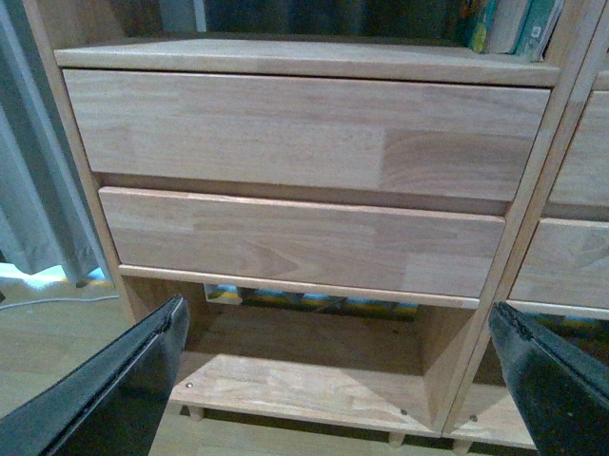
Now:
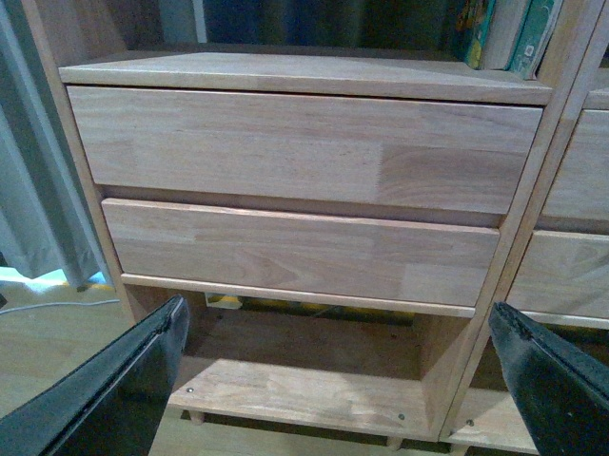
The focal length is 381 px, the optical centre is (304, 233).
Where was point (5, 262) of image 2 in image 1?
[3, 258]
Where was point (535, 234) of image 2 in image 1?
[541, 221]
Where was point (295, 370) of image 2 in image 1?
[296, 365]
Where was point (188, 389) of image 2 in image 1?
[188, 385]
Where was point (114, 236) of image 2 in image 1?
[112, 225]
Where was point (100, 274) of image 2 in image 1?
[99, 270]
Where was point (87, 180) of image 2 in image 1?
[83, 167]
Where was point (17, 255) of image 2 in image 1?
[16, 250]
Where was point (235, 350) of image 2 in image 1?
[235, 345]
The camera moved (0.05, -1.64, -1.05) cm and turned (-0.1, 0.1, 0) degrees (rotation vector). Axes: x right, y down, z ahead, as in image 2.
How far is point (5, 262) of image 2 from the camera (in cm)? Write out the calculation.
Same point in image 1: (3, 258)
Lens distortion: small
With the camera's turn undone = (3, 258) rotated by (0.1, -0.1, 0) degrees = (2, 257)
Parallax in y = 257 − 262 = -5 px, too small to triangulate
Depth by eye ≈ 129.1 cm
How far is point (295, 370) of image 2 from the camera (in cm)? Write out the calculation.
Same point in image 1: (296, 365)
Lens distortion: small
With the camera's turn undone = (296, 365) rotated by (0.1, -0.1, 0) degrees = (295, 364)
Parallax in y = 364 − 370 = -6 px, too small to triangulate
Depth by eye ≈ 88.4 cm
